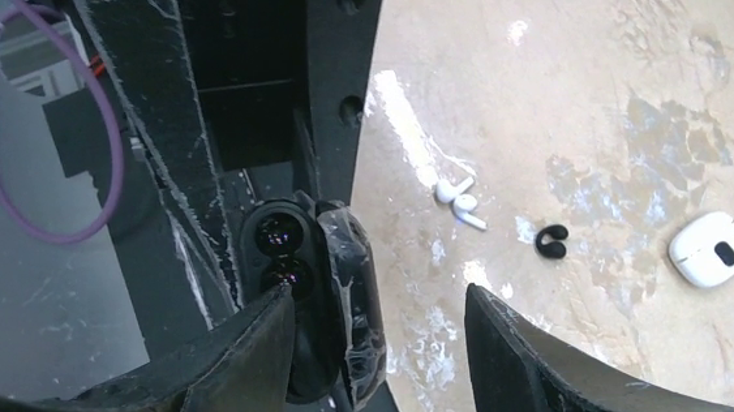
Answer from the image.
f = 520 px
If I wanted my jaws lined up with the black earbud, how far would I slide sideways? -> 0.125 metres to the right
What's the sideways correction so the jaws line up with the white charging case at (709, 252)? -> 0.231 metres to the right
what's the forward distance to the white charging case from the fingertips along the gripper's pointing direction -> About 0.138 metres
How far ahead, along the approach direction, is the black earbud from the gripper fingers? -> About 0.149 metres
